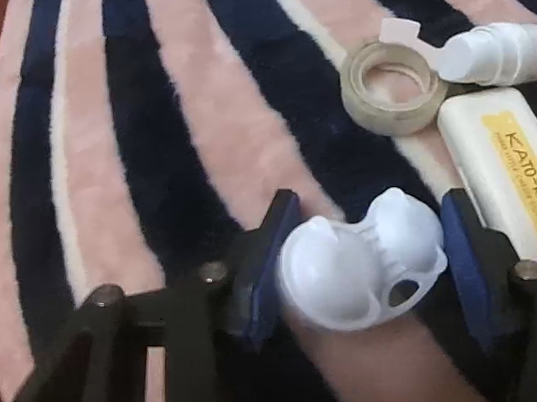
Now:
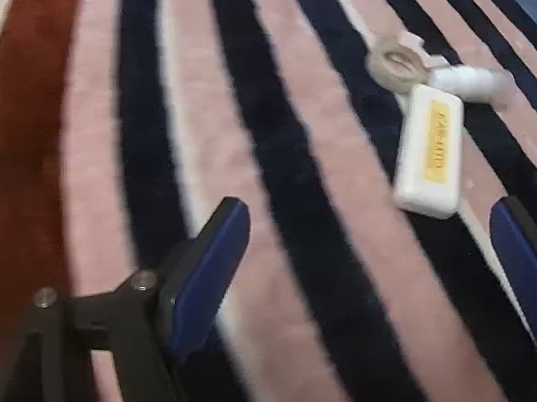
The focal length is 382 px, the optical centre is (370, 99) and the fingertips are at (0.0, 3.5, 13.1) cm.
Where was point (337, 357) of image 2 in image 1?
out of view
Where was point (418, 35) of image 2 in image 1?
[407, 15]
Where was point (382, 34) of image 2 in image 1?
[345, 26]
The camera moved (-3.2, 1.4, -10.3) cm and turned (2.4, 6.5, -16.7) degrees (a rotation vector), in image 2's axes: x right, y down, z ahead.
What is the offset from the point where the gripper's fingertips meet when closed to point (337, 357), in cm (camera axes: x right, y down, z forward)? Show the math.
In image 1: out of view, so can't triangulate
Estimated depth ≈ 14.1 cm
Right of the camera ≈ -1.5 cm
Down from the camera ≈ 11.5 cm
From the fingertips = (right, down, depth) − fingertips = (-1.5, 11.5, 14.1) − (0.0, 3.5, 13.1) = (-1.5, 8.0, 1.0) cm
Between the fingers? no
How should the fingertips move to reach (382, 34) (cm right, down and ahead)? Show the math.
In image 1: (345, 26)
Lens distortion: small
Corrected for the turn = (345, 26) rotated by (-2.4, -6.5, 16.7) degrees = (322, 31)
Shift in x = 322 − 382 = -60 px
Pixels from centre = 322 − 370 = -48 px
Depth = (focal length × move right − pixels from centre × move ahead) / shift = (382 × (-3.2) − (-48) × (-10.3)) / (-60) = (-1222.4 − 494.4) / (-60) = -1716.8 / (-60) = 28.6 cm
Right of the camera = (x − centre x) × depth / focal length = (382 − 370) × 28.6 / 382 = 0.9 cm
Down from the camera = (y − centre y) × depth / focal length = (34 − 99) × 28.6 / 382 = -4.9 cm
From the fingertips = (right, down, depth) − fingertips = (0.9, -4.9, 28.6) − (0.0, 3.5, 13.1) = (0.9, -8.4, 15.5) cm
Between the fingers? no
